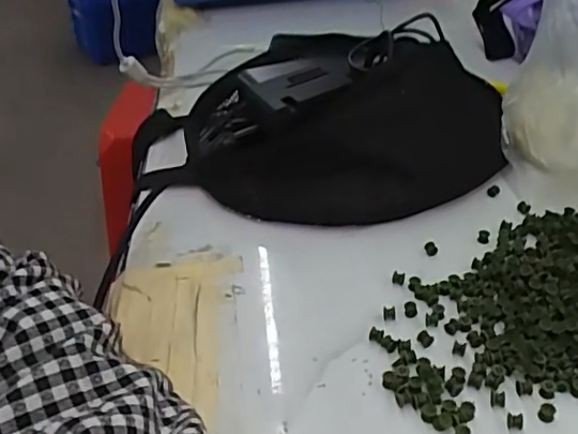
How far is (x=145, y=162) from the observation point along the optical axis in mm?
514

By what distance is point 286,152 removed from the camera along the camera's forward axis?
433 mm

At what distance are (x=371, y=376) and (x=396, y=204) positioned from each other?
14.6 cm

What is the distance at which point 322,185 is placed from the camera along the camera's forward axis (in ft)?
1.438

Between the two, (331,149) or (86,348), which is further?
(331,149)

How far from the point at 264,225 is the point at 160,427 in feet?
0.657

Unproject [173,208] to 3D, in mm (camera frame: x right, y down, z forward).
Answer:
(-84, -6, 458)

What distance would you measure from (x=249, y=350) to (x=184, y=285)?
75 mm

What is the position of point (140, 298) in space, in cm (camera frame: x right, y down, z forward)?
(-8.9, 4.9, 37.7)

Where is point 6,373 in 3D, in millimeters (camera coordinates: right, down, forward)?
(-107, 60, 241)

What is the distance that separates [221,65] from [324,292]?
359 mm

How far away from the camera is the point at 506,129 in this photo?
1.447 feet

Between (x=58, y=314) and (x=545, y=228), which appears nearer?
(x=58, y=314)

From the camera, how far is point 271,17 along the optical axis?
32.07 inches

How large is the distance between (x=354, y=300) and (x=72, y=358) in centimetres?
17.0

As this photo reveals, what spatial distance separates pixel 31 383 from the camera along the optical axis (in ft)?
0.755

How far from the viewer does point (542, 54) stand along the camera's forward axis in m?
0.410

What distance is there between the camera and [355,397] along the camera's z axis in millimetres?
308

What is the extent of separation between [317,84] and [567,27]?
0.544 feet

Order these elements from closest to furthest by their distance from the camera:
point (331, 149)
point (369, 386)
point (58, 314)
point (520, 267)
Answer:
point (58, 314) → point (369, 386) → point (520, 267) → point (331, 149)

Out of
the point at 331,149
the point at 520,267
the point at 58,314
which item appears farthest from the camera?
the point at 331,149

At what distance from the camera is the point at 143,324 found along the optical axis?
35.8 cm

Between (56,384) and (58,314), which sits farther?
(58,314)
